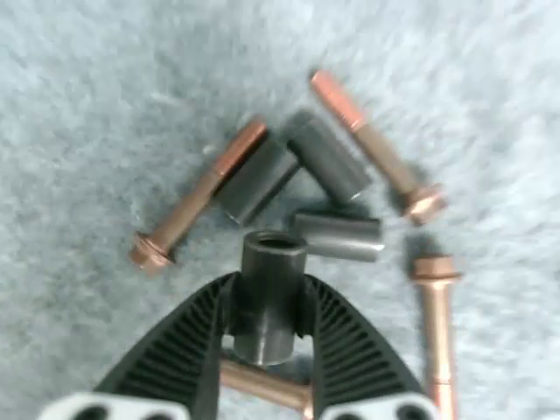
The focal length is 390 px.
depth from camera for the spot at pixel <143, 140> around 0.167 m
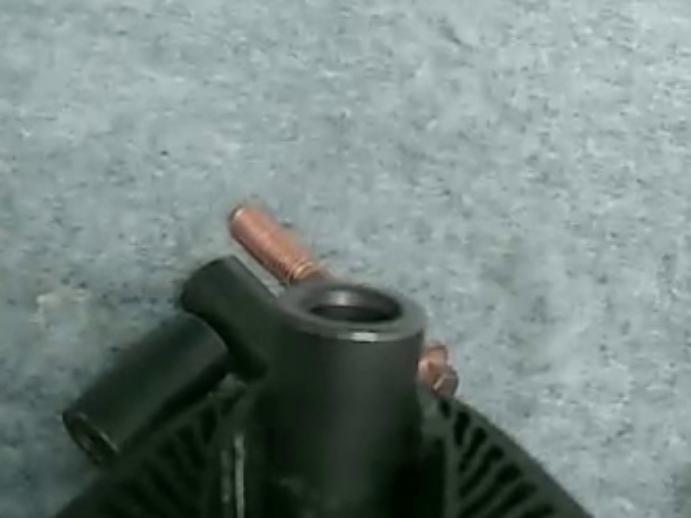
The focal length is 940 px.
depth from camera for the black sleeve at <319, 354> around 0.114 m
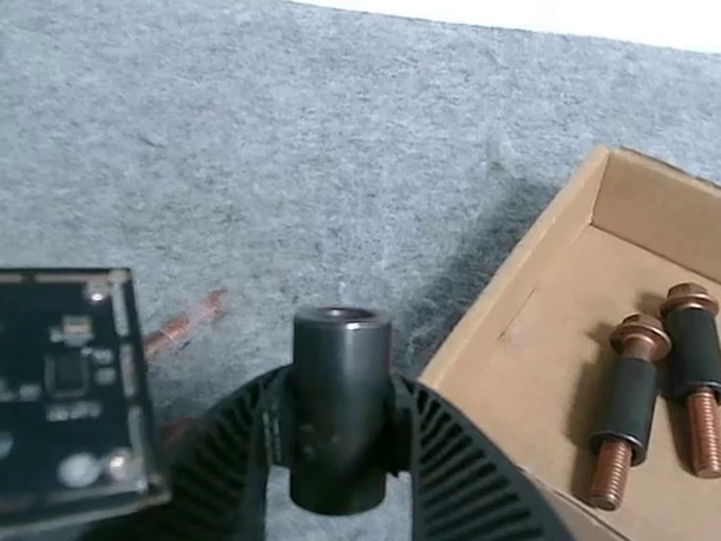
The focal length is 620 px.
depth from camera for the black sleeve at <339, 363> around 0.113 m
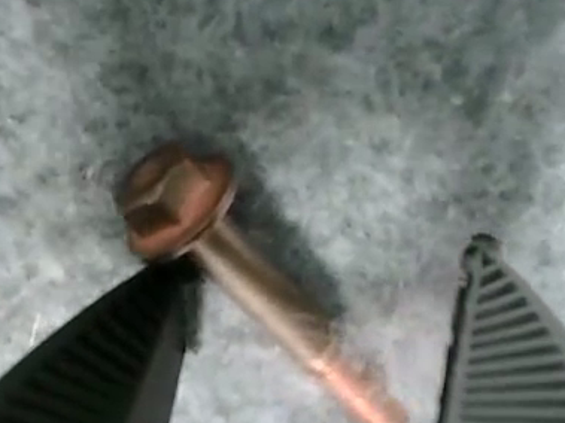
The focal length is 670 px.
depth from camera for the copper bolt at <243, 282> around 0.122 m
